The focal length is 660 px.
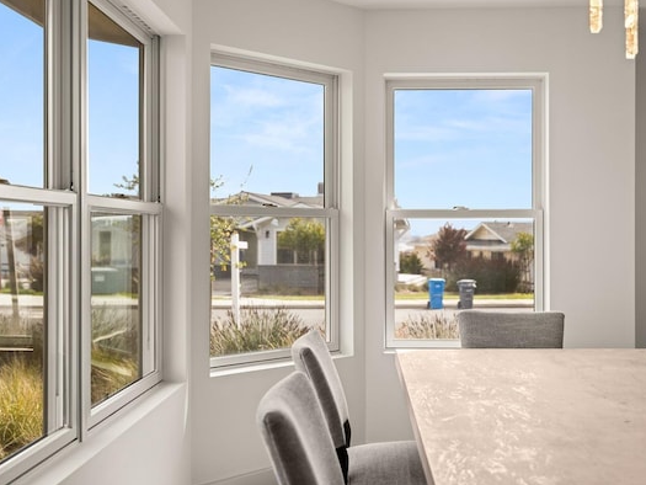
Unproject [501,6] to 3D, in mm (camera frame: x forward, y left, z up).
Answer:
(3703, -1012, 1337)

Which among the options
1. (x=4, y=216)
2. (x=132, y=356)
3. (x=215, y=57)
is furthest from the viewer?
(x=215, y=57)

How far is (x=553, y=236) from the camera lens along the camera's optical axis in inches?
147

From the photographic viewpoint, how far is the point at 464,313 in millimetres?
3094

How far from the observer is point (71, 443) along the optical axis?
2.10 metres

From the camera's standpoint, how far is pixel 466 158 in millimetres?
3900

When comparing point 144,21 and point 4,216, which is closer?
point 4,216

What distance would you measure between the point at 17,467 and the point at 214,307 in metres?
1.59

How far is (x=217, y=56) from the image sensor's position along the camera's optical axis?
3323 millimetres

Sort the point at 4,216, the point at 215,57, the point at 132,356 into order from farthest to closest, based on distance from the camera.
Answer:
1. the point at 215,57
2. the point at 132,356
3. the point at 4,216

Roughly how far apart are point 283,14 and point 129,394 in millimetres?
2037

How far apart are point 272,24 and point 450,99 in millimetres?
1173

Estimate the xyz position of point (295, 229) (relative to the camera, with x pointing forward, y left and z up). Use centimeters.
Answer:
(363, 15, 7)

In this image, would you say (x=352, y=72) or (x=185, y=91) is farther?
(x=352, y=72)

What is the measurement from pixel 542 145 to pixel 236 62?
6.03ft

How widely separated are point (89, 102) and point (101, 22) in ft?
1.04

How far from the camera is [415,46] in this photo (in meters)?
3.77

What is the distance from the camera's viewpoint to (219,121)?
336cm

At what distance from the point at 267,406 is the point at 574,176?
9.86 ft

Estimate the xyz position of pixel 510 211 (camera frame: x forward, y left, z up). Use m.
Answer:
(3.87, -1.11, 0.19)

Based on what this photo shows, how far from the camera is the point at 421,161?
3911 millimetres

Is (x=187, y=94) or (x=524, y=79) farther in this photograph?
(x=524, y=79)

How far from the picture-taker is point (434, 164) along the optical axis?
12.8 ft
